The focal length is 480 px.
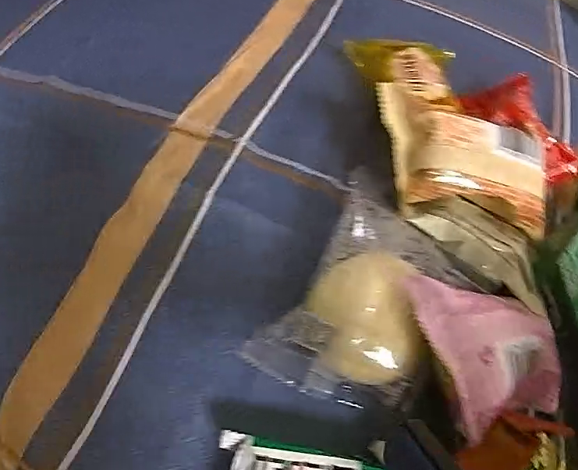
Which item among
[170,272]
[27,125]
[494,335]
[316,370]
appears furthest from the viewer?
[27,125]

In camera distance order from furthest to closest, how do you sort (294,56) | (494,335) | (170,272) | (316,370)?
(294,56) > (170,272) > (316,370) > (494,335)

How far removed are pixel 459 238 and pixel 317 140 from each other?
10.3cm

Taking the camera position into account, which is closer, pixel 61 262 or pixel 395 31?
pixel 61 262

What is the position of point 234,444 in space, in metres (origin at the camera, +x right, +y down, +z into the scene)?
(-0.021, 0.090, 0.192)

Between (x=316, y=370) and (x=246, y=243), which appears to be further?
(x=246, y=243)

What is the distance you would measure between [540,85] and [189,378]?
348 millimetres

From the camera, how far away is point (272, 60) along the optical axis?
33.0 cm

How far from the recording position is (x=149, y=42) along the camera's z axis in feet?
1.112

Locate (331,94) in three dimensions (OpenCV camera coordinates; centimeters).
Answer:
(3.2, -9.5, 31.4)

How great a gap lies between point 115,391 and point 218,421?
51 millimetres

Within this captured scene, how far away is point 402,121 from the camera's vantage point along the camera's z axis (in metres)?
0.253

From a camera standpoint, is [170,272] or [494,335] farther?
[170,272]

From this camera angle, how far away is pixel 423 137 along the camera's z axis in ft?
0.798

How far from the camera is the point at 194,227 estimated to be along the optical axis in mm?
252

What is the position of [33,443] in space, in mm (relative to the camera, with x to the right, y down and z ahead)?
(-116, 97, 184)

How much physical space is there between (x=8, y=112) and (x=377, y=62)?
26.3 centimetres

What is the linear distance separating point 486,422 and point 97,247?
21.0 centimetres

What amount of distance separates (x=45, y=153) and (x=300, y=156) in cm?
16.1

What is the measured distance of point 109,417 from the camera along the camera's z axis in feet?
0.642

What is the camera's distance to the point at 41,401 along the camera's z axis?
19.6 cm

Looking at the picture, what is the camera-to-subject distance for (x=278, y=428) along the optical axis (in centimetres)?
20.1

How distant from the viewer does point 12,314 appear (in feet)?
0.715
